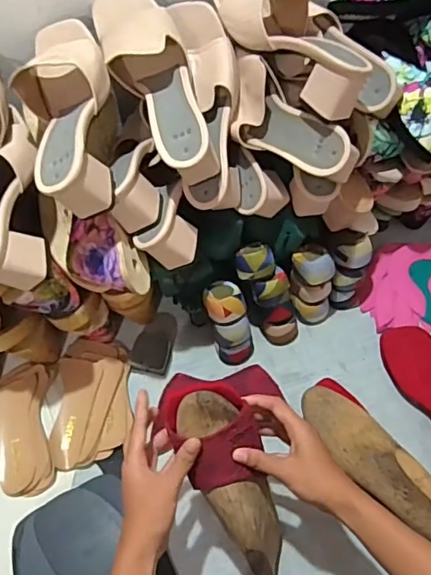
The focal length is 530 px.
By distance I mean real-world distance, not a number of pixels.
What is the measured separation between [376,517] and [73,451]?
0.416 meters

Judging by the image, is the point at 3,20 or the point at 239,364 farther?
the point at 239,364

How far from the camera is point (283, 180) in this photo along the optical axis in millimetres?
707

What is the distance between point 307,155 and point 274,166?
0.298 feet

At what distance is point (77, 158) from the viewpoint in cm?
53.8

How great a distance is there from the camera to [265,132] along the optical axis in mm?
655

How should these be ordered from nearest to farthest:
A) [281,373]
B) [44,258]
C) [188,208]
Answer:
[44,258] < [188,208] < [281,373]

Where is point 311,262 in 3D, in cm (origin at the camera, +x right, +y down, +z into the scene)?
(13.2, -3.3, 72.4)

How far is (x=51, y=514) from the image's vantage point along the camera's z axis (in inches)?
25.20

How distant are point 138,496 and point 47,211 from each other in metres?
0.376

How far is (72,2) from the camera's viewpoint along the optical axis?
644 mm

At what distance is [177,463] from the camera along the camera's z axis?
0.505m

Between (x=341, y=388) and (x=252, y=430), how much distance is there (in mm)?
213

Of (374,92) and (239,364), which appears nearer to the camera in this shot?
(374,92)

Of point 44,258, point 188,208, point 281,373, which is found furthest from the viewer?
point 281,373

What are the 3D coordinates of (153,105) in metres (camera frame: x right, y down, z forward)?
(-0.066, -0.198, 0.607)

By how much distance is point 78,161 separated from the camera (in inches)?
21.18

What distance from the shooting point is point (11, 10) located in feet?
2.072

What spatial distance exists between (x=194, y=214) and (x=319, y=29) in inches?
10.51

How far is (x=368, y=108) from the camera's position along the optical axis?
63.4cm

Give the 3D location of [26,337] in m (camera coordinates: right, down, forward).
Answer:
(-0.244, 0.066, 0.706)

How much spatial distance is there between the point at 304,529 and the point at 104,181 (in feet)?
1.529
